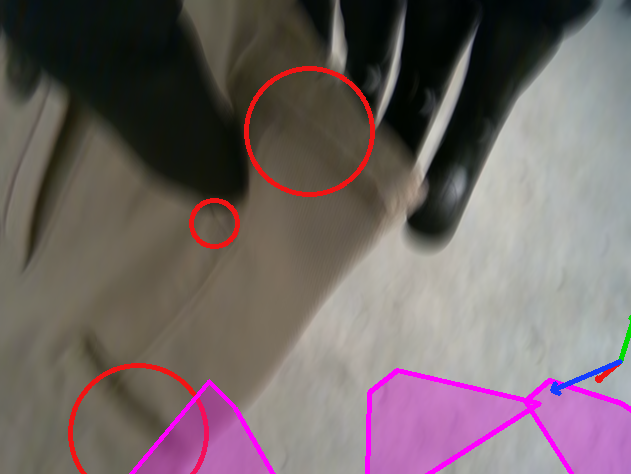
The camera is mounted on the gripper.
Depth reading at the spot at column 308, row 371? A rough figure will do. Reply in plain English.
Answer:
Roughly 51 cm from the viewpoint.
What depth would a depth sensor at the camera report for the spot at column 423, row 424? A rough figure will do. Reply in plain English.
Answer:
About 52 cm.
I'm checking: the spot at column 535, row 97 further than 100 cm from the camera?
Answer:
no
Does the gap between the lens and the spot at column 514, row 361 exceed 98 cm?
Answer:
no
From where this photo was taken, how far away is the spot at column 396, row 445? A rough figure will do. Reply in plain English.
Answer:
About 50 cm from the camera.
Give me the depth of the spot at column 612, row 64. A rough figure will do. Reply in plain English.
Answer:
88 cm or so.
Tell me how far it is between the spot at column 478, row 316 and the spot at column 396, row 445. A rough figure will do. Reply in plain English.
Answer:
Approximately 23 cm.
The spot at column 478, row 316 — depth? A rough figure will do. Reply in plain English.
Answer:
Roughly 59 cm from the viewpoint.
